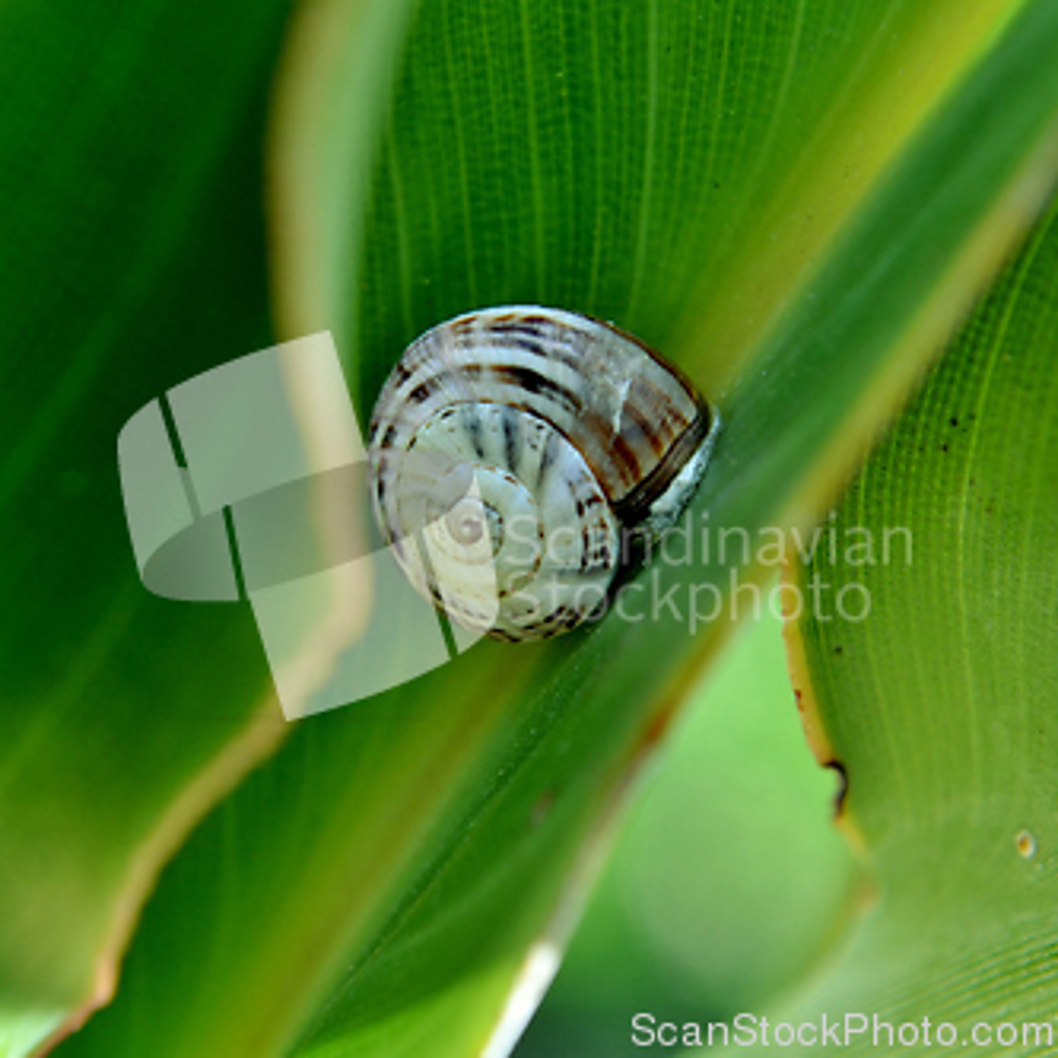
Input: How far does the spot at (115, 249) lie from the point of view of this shot (cm)? A rough figure will do.
Output: 5 centimeters
Input: Can you estimate how far the snail shell at (532, 465) is from the spot at (973, 770) (cm)? A rough figure will do.
Output: 2 centimeters
Input: Tell me the distance from the viewpoint to the spot at (128, 694). Use cm. A rough figure will do.
Output: 5 centimeters
